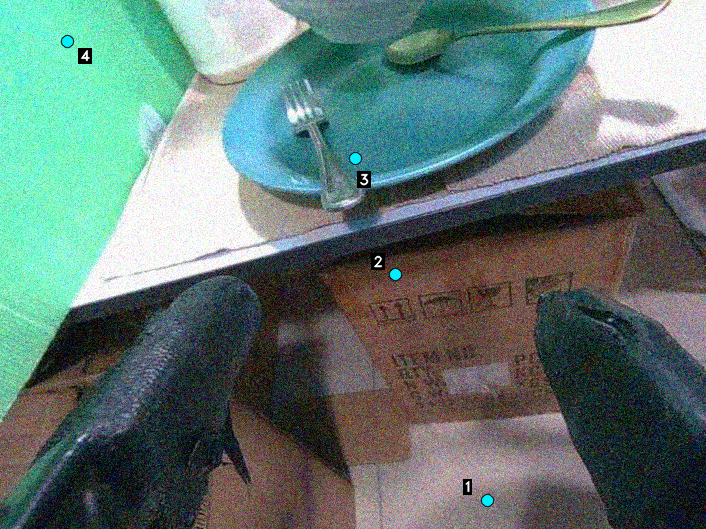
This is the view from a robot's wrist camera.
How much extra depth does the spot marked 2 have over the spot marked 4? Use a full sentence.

The range offset of the spot marked 2 beyond the spot marked 4 is 18.6 centimetres.

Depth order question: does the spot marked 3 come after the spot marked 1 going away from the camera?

No.

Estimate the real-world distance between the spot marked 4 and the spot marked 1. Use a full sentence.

From the spot marked 4 to the spot marked 1 it is 82.9 centimetres.

